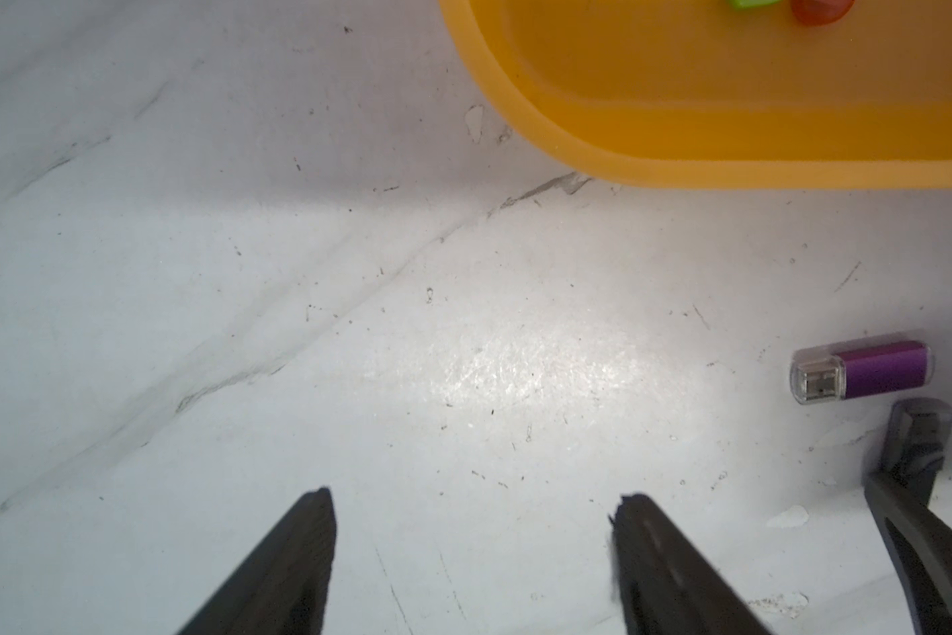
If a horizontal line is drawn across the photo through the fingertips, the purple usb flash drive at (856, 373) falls above it.
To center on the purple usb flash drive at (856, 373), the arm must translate right.
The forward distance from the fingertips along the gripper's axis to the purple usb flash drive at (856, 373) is 7.4 centimeters.
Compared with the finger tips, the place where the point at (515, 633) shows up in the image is lower.
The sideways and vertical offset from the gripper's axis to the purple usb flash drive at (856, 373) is 14.2 centimeters right and 2.5 centimeters down.
